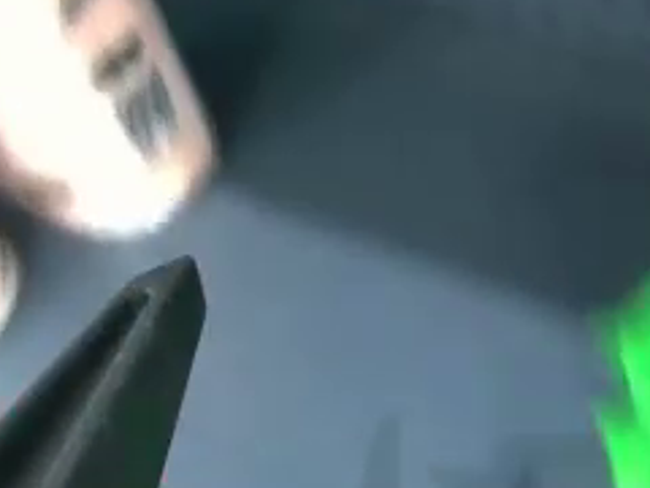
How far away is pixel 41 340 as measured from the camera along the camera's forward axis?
0.37 metres

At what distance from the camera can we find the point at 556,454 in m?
0.30

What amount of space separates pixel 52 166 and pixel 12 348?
0.245 feet

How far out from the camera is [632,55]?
0.40 meters

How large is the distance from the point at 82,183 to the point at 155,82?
0.157 ft

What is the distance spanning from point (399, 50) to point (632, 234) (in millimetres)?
148

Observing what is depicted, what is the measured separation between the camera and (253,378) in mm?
344

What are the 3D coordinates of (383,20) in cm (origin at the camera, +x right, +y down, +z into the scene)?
(2.9, -10.8, 44.7)

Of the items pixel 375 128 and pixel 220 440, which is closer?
pixel 220 440

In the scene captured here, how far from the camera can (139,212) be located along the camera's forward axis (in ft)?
1.26

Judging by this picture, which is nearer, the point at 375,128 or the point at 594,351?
the point at 594,351

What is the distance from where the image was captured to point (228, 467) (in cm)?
32.4

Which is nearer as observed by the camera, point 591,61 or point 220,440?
point 220,440

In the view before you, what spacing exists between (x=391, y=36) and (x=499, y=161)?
0.302ft

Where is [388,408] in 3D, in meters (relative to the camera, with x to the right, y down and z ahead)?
(0.023, 0.060, 0.326)

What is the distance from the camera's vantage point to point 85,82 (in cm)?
33.3

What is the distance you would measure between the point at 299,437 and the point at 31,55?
157 millimetres

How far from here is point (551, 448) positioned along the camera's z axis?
12.03 inches

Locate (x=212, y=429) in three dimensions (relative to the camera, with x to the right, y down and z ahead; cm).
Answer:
(-4.1, 6.8, 33.4)

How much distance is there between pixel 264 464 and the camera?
12.68 inches

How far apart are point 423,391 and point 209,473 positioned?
0.08 metres
